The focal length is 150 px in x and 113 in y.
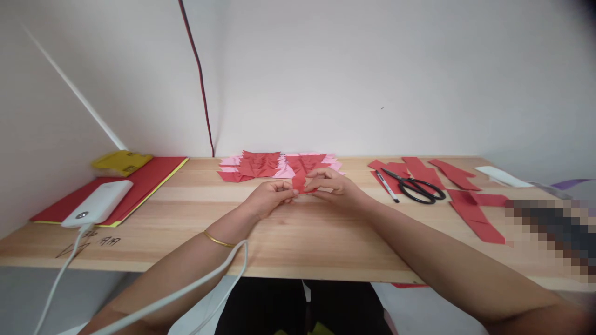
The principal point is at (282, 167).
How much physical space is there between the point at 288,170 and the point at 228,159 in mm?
211

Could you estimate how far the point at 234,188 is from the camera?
401 millimetres

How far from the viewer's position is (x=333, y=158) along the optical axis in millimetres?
474

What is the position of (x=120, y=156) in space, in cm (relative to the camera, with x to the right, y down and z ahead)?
(-52.6, -4.9, 47.9)

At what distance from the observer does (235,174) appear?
0.43 meters

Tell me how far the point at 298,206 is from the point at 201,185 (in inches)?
10.93

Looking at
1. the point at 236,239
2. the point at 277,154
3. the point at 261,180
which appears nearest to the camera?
the point at 236,239

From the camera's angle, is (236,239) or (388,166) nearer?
(236,239)

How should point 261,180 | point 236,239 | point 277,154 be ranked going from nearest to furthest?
point 236,239, point 261,180, point 277,154

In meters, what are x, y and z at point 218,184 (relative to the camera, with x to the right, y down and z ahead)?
(-0.180, 0.063, 0.412)

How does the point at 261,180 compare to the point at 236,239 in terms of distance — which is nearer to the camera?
the point at 236,239

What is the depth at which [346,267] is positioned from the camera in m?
0.24

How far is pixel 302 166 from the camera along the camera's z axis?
0.43 meters

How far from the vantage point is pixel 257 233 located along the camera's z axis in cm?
30.0

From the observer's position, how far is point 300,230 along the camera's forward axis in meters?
0.30

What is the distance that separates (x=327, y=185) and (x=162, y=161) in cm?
55.7

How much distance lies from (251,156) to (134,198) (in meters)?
0.34

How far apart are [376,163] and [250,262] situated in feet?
1.51

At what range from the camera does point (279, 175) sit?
0.42 m

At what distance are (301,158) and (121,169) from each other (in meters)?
0.57

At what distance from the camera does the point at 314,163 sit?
437mm

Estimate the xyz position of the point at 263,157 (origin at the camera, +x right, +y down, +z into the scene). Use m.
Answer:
(-0.060, -0.040, 0.466)

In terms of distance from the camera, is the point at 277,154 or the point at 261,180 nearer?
the point at 261,180
